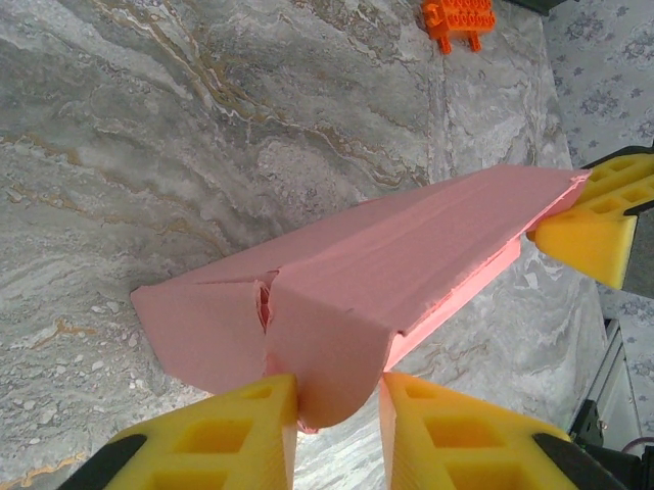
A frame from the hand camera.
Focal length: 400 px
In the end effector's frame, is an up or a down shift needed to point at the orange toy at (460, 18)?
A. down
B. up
B
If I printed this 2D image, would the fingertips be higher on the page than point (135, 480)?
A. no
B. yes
B
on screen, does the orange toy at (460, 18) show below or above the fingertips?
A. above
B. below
A
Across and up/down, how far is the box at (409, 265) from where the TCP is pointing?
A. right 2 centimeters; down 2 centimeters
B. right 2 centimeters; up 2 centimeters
B
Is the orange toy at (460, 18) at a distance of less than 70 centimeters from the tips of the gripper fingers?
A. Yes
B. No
A
